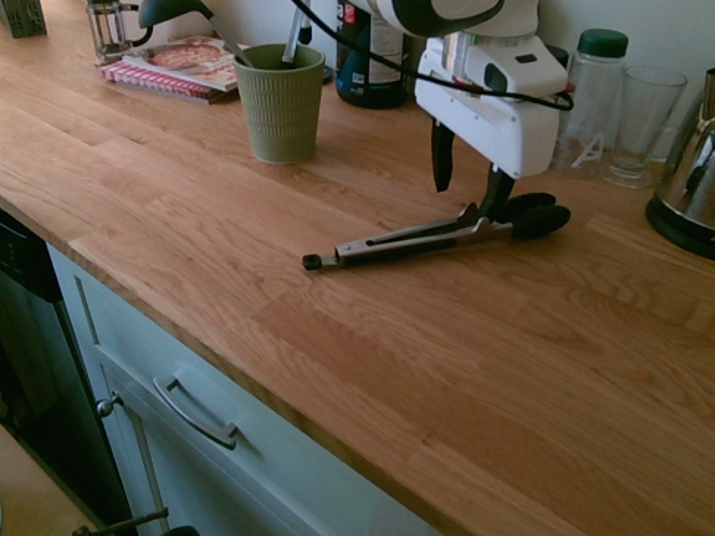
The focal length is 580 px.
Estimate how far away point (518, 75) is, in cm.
51.1
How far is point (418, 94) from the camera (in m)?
0.685
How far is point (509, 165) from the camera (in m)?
0.555
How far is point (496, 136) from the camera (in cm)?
56.5
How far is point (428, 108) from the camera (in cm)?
67.0
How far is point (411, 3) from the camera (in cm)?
46.1
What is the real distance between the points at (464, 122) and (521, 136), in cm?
9.5
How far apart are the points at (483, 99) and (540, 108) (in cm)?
6.5
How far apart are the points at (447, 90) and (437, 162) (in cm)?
9.7
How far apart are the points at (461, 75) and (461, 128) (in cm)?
7.5
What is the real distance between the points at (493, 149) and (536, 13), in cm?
13.2
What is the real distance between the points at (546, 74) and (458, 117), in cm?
11.9
